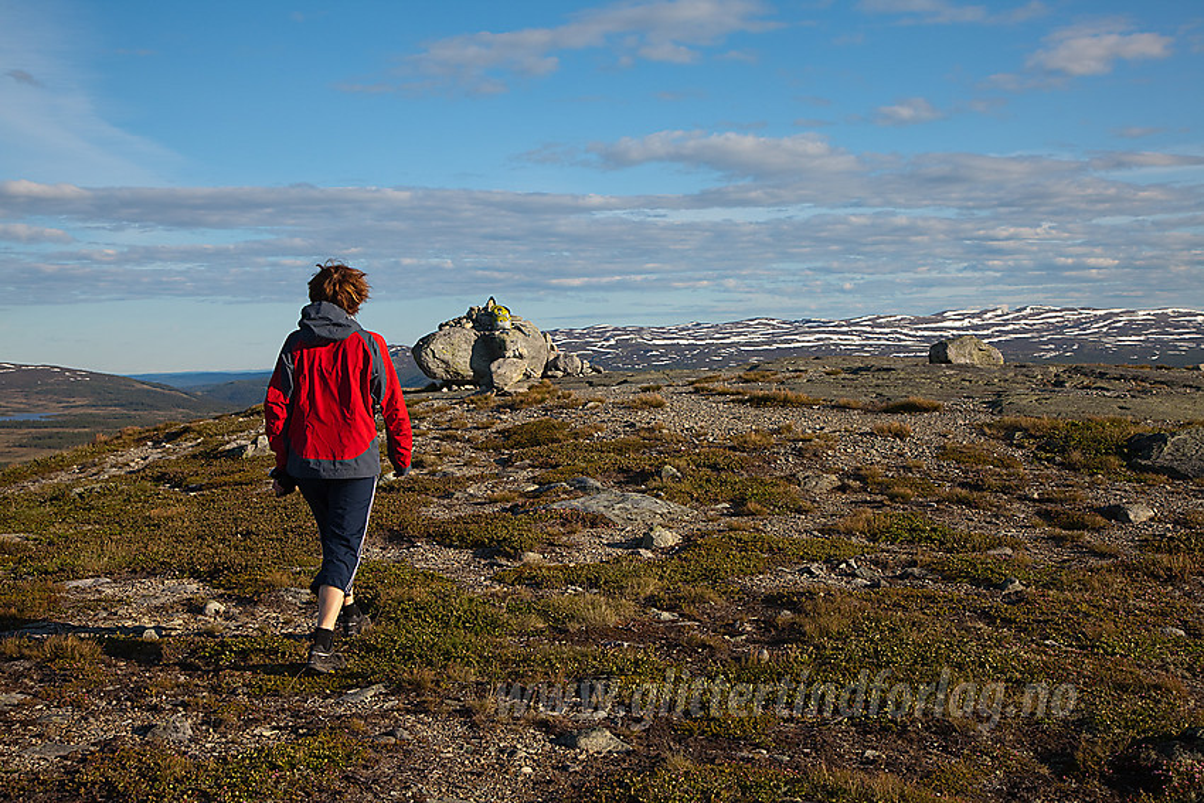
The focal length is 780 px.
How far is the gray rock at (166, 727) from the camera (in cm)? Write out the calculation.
Opposite edges: (145, 735), (193, 735)
Actual size ~ 38.2 cm
Apparent size = 193 - 145 = 48 px
Distance from the camera = focal length * actual size / apparent size = 780 * 38.2 / 48 = 620.8 cm
